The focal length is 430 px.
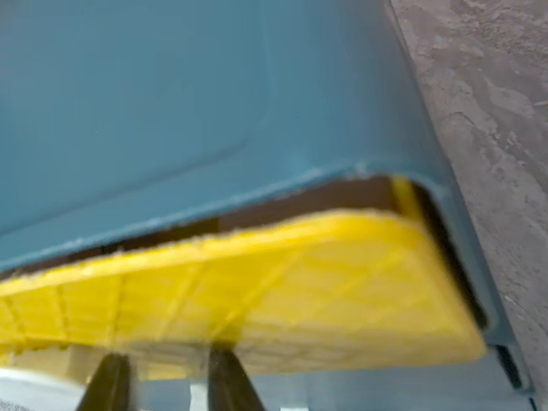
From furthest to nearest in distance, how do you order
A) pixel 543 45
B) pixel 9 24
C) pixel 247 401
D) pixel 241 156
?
1. pixel 543 45
2. pixel 9 24
3. pixel 247 401
4. pixel 241 156

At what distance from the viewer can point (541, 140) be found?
0.878ft

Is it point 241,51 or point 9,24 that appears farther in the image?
point 9,24

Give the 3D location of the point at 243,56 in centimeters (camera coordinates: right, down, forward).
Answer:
(-0.6, -2.4, 7.2)

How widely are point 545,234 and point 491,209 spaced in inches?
0.94

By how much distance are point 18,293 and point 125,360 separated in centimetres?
3.4

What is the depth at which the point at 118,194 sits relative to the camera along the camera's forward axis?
0.234 ft

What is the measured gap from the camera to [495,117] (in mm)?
282

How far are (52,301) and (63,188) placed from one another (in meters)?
0.021

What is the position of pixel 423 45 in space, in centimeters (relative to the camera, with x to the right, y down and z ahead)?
(10.0, -10.7, 32.0)

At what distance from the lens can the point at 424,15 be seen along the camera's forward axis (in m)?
0.329

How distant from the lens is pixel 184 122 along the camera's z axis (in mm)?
72

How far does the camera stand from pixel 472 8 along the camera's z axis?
1.029ft

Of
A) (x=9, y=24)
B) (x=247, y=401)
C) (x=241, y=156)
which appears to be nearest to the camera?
(x=241, y=156)

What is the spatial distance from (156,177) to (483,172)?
0.798ft

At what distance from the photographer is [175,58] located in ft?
0.263

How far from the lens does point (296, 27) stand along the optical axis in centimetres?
6.3

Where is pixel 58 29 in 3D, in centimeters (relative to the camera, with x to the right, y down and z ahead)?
(-6.3, -4.7, 11.0)

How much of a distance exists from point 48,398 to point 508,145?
10.25 inches

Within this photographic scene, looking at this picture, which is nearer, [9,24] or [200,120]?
[200,120]

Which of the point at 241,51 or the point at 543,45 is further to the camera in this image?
the point at 543,45

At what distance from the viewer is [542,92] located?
27.5 centimetres

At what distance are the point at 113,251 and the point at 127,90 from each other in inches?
1.36
